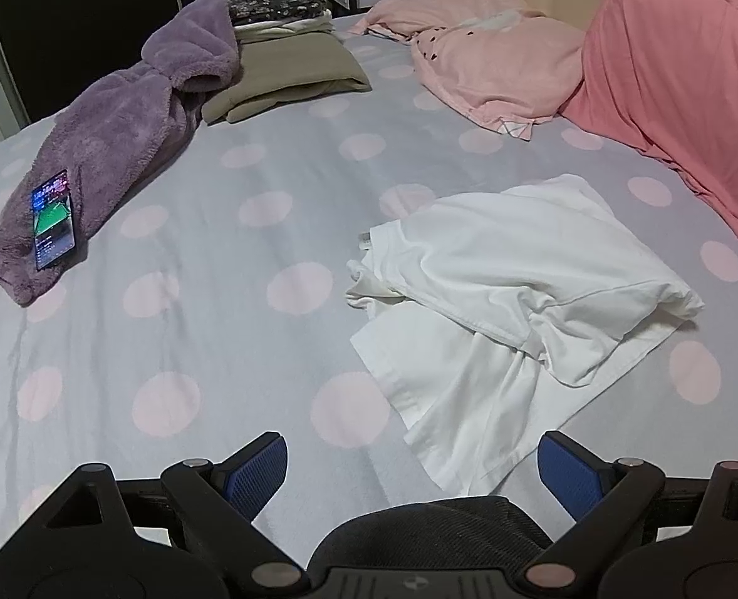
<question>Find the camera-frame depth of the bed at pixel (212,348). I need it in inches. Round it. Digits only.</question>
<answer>17</answer>
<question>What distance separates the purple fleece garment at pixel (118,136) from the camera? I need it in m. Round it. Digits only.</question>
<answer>0.60</answer>
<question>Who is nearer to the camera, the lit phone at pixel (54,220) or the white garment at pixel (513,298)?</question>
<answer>white garment</answer>
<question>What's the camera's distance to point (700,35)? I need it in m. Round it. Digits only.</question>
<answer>0.45</answer>
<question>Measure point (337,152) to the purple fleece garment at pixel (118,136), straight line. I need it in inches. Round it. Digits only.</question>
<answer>13</answer>
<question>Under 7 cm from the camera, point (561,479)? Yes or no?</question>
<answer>No</answer>
